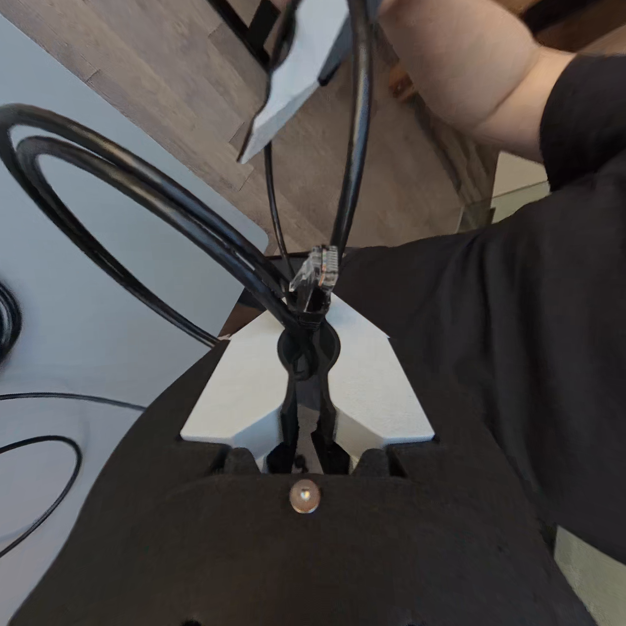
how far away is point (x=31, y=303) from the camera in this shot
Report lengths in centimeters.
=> 33.4
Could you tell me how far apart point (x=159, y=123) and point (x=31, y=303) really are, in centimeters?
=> 110.1
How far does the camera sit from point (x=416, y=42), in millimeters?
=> 248
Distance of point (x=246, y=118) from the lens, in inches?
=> 51.4
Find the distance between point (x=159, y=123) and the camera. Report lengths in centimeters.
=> 107.7
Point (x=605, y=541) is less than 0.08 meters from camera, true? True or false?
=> False.
